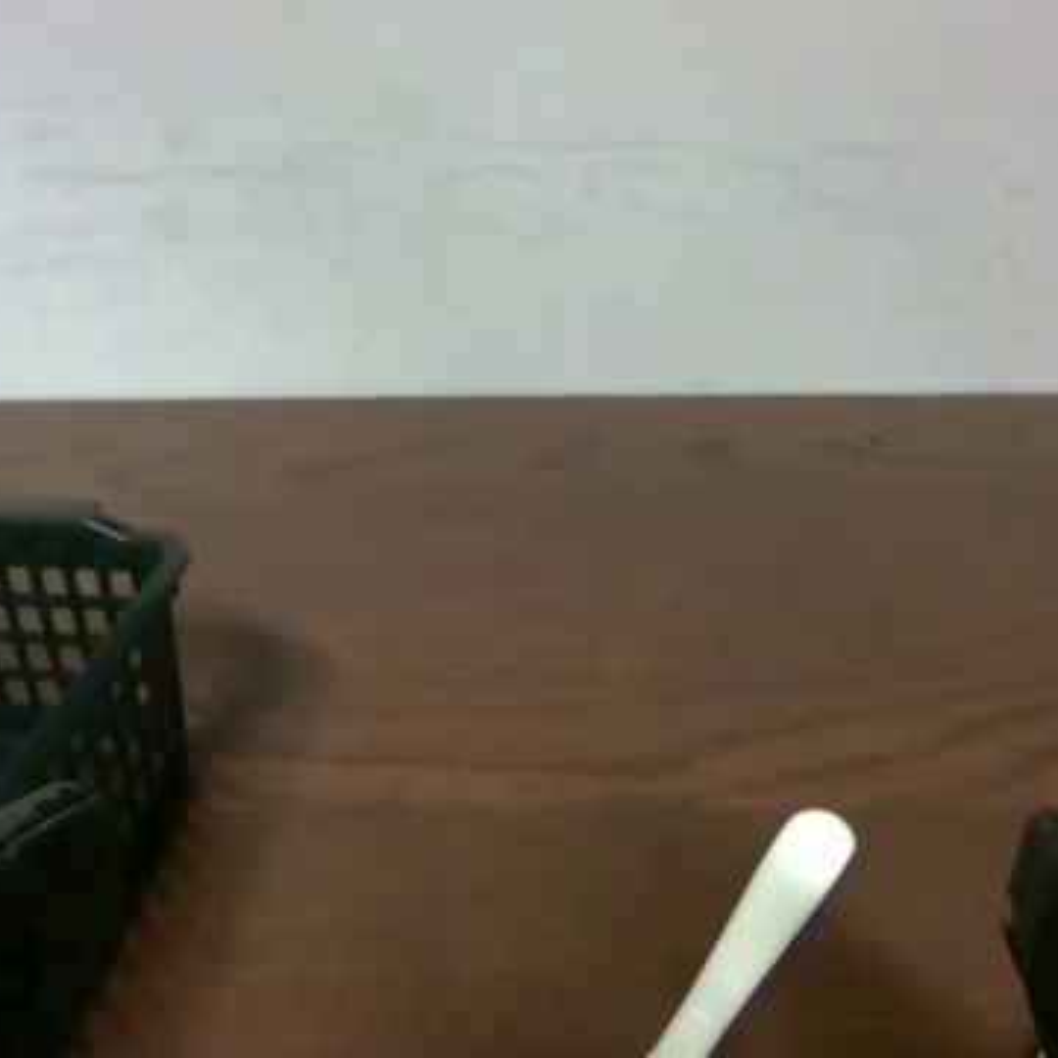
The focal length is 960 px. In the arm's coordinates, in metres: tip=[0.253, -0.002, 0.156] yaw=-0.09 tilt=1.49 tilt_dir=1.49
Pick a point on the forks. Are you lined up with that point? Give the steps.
Forks: pixel (753, 933)
Where the gripper would land if lowered vertically: below the picture
Error right in the picture: about 0.047 m
Error up in the picture: about 0.121 m
Picture right, in the arm's axes = (cos(yaw), sin(yaw)) = (cos(-0.09), sin(-0.09)) = (0.996, -0.090)
Picture up, in the arm's axes = (-sin(yaw), cos(yaw)) = (0.090, 0.996)
Move = error right * picture right + error up * picture up = 0.047 * (0.996, -0.090) + 0.121 * (0.090, 0.996) = (0.058, 0.116) m
Goal = tip + move = (0.253, -0.002) + (0.058, 0.116) = (0.311, 0.114) m
Distance to move = sqrt(0.058^2 + 0.116^2) = 0.130 m
Lined up (within 0.02 m)? 0.130 >= 0.02, so no
